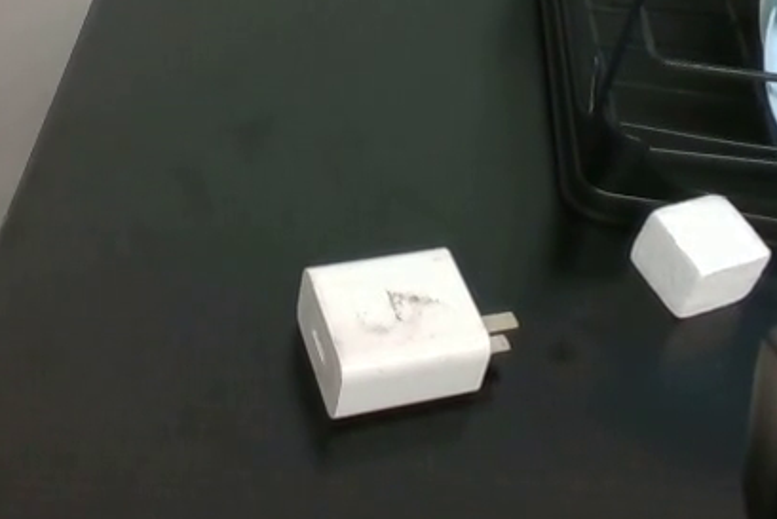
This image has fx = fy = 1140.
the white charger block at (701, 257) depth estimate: 0.433 meters
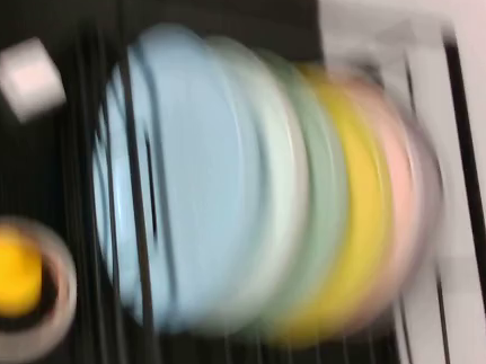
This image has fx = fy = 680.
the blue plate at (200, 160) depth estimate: 0.441 meters
